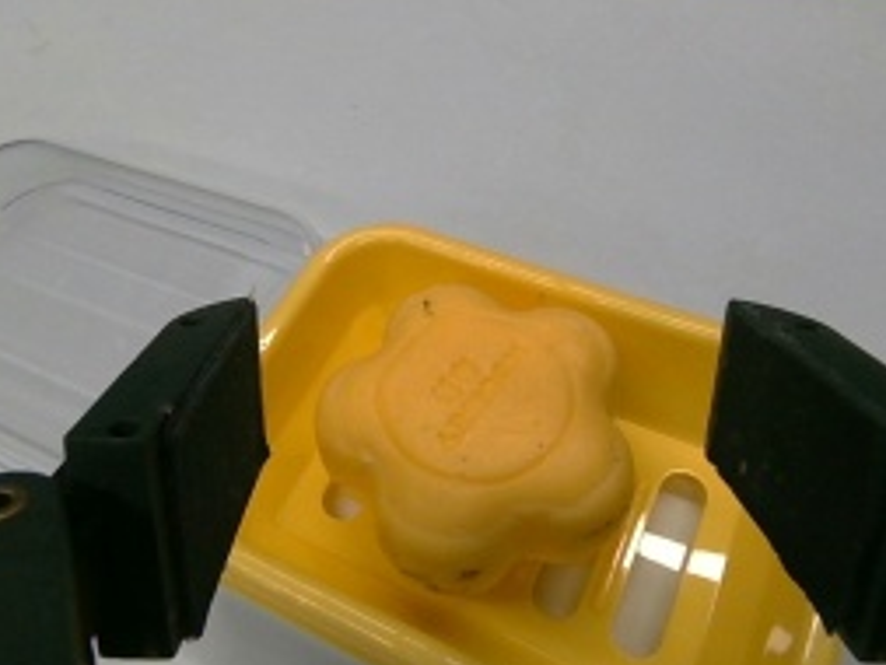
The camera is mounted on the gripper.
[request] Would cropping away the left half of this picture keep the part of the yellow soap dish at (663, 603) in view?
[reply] Yes
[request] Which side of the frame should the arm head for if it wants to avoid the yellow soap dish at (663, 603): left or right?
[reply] Left
